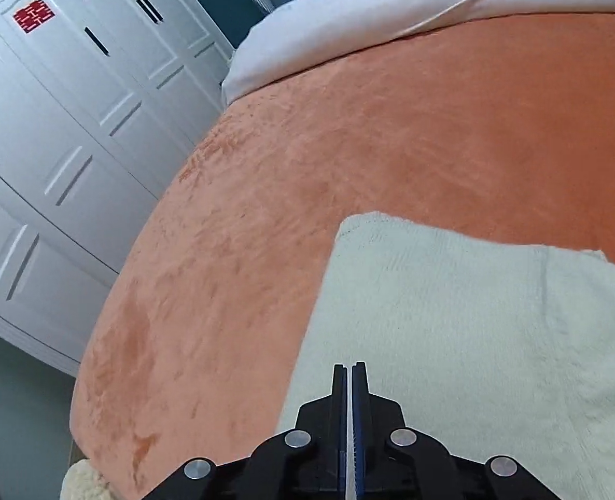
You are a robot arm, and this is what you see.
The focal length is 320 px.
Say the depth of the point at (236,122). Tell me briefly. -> 0.808 metres, roughly.
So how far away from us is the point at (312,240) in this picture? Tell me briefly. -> About 0.342 metres.
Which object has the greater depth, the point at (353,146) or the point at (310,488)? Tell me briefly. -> Probably the point at (353,146).
